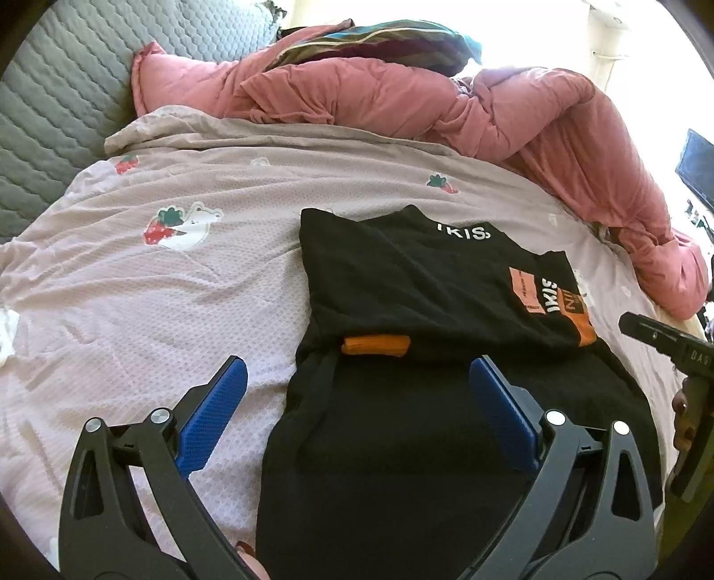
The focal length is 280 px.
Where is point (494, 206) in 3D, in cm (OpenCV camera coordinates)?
(25.4, -14.4, 44.6)

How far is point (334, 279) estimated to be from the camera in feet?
0.76

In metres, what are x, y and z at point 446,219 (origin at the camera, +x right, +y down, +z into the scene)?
(0.131, -0.095, 0.378)

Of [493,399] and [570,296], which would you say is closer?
[493,399]

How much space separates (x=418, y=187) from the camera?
41.1 cm

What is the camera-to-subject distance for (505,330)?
0.690ft

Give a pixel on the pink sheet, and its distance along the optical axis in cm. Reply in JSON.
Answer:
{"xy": [156, 312], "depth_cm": 18.5}

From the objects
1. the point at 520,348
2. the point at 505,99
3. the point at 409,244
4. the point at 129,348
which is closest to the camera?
the point at 129,348

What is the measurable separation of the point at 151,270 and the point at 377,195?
30.6cm

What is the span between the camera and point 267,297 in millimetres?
227

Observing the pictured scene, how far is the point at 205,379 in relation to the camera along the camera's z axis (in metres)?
0.16

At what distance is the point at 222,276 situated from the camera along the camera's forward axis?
0.23 m

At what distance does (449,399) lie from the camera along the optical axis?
0.561 ft

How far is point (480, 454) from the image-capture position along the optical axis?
13.9 cm

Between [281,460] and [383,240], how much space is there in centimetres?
21.7

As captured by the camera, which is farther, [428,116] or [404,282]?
[428,116]

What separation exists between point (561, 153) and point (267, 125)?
27.02 inches

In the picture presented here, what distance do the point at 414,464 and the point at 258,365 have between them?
0.12 metres
